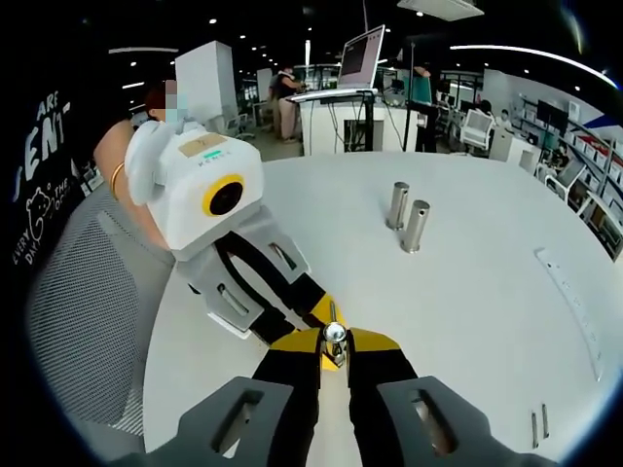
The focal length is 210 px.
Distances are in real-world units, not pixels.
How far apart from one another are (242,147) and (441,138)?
4684 millimetres

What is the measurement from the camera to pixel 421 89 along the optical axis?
1275 mm

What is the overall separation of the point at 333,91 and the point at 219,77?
3777 millimetres

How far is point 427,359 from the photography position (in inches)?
5.55

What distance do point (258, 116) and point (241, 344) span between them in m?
5.144

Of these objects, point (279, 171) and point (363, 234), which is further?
point (279, 171)

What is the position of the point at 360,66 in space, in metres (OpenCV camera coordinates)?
(0.121, -0.583, 0.515)

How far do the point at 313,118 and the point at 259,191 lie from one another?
186.2cm

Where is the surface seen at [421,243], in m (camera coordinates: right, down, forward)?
(0.127, 0.008, 0.251)

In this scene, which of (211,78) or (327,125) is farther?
(211,78)

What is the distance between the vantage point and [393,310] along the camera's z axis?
183 millimetres

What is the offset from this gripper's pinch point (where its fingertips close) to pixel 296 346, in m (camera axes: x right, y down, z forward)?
(-0.018, -0.008, -0.035)

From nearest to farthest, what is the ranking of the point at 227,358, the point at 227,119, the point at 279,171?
the point at 227,358, the point at 279,171, the point at 227,119

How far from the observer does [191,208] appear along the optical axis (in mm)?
83

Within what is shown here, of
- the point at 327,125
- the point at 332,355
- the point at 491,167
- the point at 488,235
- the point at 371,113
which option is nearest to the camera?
the point at 332,355

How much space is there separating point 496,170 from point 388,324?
0.681 m

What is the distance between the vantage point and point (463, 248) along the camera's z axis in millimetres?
239

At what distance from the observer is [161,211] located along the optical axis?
0.272 feet

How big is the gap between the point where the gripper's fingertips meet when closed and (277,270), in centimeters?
5.5

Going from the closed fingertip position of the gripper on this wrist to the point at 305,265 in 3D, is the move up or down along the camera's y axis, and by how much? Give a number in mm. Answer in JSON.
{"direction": "up", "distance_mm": 42}

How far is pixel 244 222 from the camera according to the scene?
0.469ft

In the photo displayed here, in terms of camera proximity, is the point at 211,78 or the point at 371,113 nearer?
the point at 371,113

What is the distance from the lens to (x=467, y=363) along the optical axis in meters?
0.128

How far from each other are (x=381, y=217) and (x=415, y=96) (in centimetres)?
175.1

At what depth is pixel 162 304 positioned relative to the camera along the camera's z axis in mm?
187

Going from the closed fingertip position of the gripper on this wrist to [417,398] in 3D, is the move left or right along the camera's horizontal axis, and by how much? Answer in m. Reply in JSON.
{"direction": "right", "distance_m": 0.023}

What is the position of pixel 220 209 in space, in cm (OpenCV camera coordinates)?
(-5.6, -1.5, 10.0)
